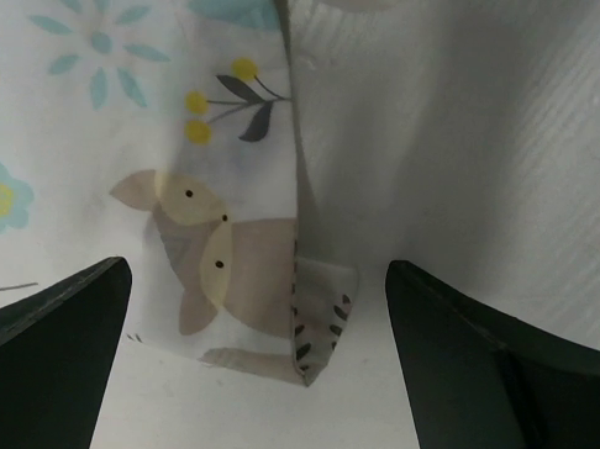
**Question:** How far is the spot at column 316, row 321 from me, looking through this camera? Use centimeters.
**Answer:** About 16.2 cm.

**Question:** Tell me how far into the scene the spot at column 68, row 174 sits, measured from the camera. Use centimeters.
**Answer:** About 15.0 cm.

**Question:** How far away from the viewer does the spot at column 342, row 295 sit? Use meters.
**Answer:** About 0.157 m.

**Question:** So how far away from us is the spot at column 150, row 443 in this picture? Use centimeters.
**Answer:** About 21.4 cm.

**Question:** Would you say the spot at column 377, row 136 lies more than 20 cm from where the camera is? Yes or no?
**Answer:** No.

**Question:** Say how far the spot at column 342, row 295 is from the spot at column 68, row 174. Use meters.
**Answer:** About 0.096 m.

